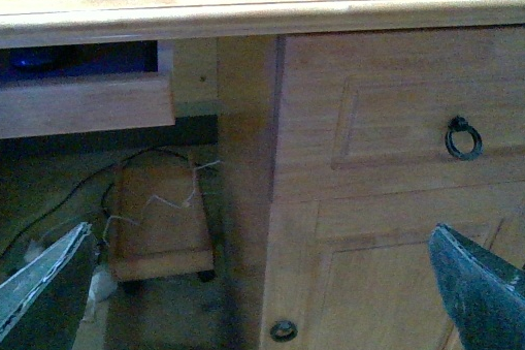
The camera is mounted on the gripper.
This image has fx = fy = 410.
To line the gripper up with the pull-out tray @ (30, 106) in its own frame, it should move 17.4 cm left and 7.4 cm down.
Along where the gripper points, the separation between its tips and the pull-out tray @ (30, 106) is 24.1 cm.
